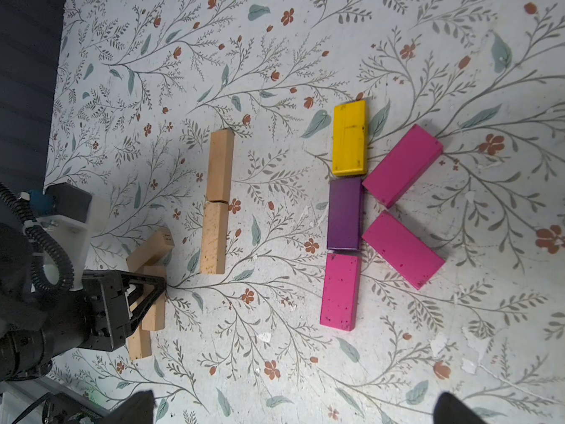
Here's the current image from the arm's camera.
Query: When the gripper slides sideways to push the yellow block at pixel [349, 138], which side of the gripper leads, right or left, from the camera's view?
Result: right
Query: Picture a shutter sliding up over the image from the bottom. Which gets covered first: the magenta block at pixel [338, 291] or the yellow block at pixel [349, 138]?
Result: the magenta block
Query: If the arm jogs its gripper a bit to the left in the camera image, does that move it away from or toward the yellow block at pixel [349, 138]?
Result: away from
